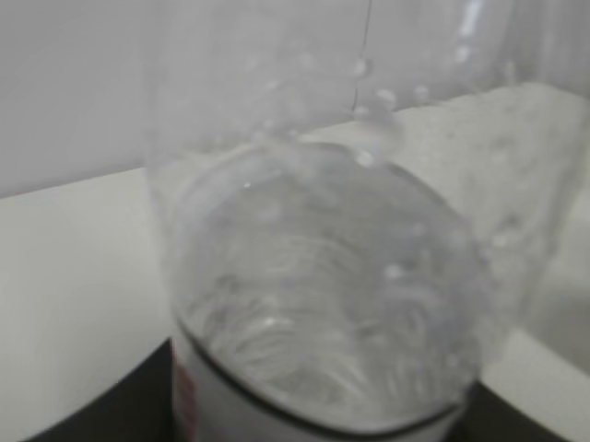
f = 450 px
Give me the range from the camera to the spot at (116, 90).
Options: 31.4 centimetres | 44.5 centimetres
31.4 centimetres
the spot at (59, 213) further than 20 centimetres from cam
Options: Yes | No
Yes
What is the depth value of the spot at (150, 259)?
Options: 7.0 centimetres | 13.4 centimetres | 25.7 centimetres
25.7 centimetres
Estimate the camera's range to the spot at (26, 74).
Options: 14.0 centimetres | 53.9 centimetres | 27.4 centimetres | 7.1 centimetres
27.4 centimetres
Identify the one closer to the camera: the spot at (56, 88) or the spot at (62, 393).
Options: the spot at (62, 393) | the spot at (56, 88)
the spot at (62, 393)
What distance separates the spot at (95, 345) from the camera?
Options: 20.1 centimetres | 44.0 centimetres | 9.2 centimetres | 96.3 centimetres
20.1 centimetres
Roughly how far is the spot at (150, 259) from the spot at (62, 393) in the actual scene?
Options: 8.9 centimetres | 5.0 centimetres | 15.9 centimetres | 2.8 centimetres
8.9 centimetres
